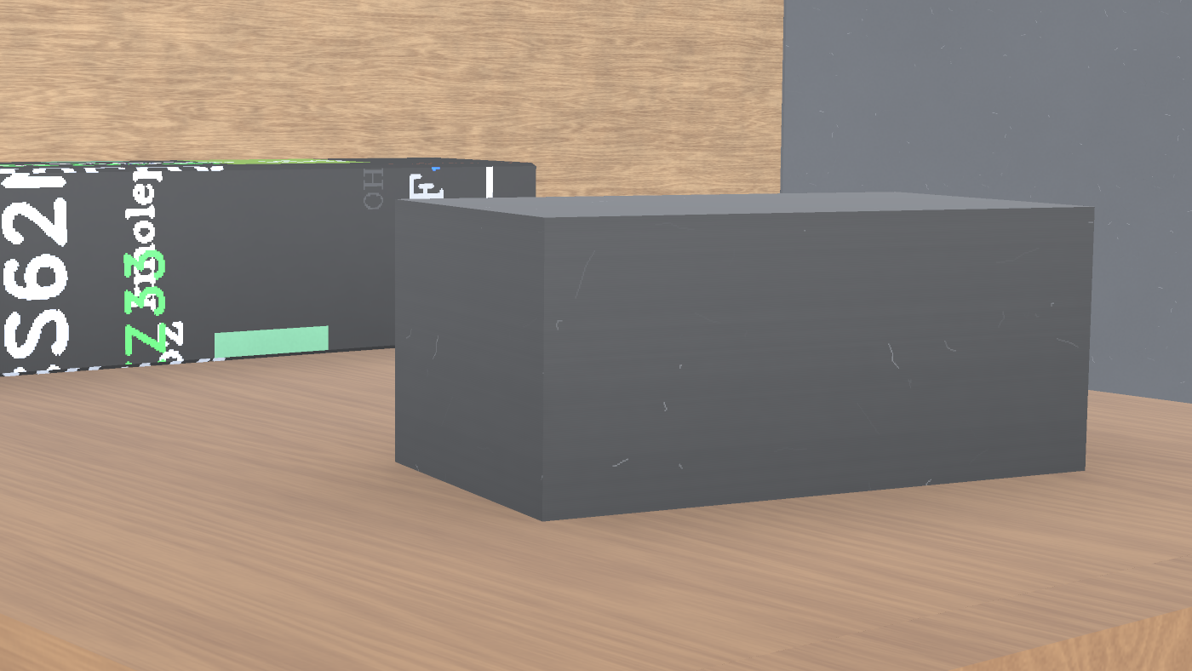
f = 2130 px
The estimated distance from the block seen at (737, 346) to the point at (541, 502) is 1.5 inches.
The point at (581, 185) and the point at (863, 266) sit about 148.5 inches from each other.
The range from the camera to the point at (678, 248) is 11.7 inches.
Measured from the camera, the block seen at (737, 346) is 11.9 inches away.
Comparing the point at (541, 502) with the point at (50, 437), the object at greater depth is the point at (50, 437).
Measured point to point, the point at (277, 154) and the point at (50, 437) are 129.8 inches apart.
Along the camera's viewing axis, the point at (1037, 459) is 13.0 inches out.
